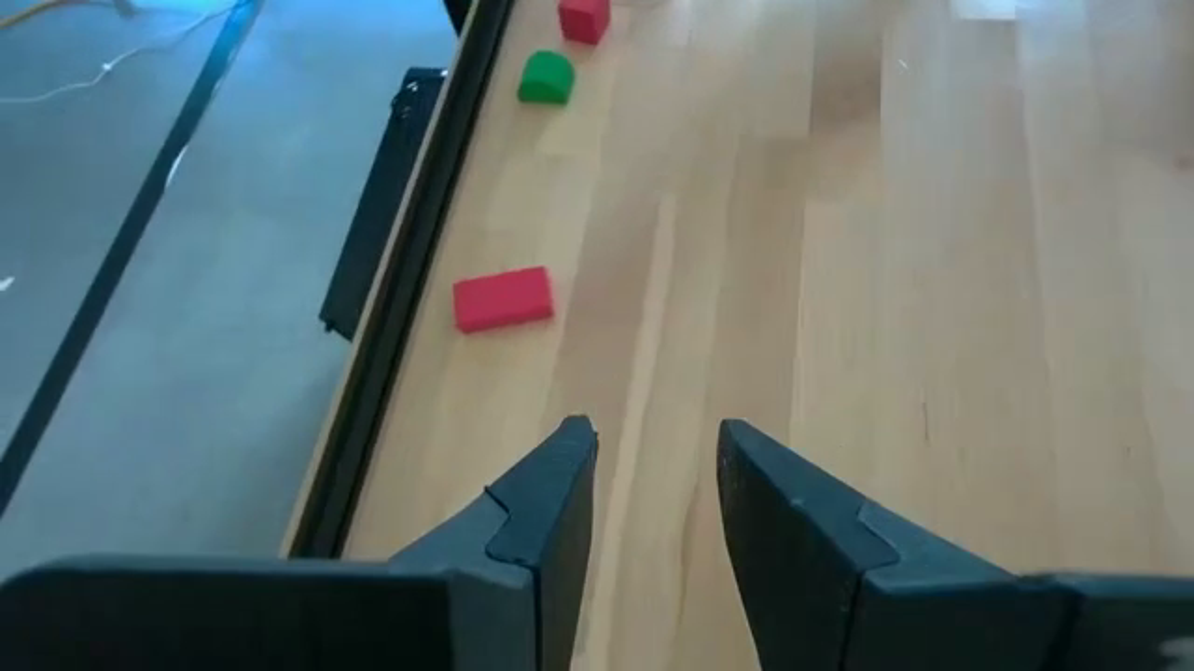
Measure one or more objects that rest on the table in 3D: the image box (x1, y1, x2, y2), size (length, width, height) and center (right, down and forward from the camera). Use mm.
green block: [519, 50, 575, 104], [38, 30, 21], [-37, -191, 453] mm

